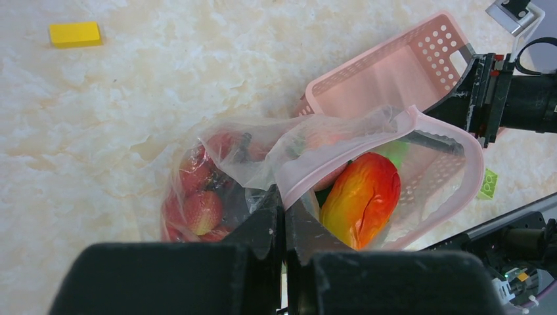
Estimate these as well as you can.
| the yellow block near (72, 35) width estimate | 3 cm |
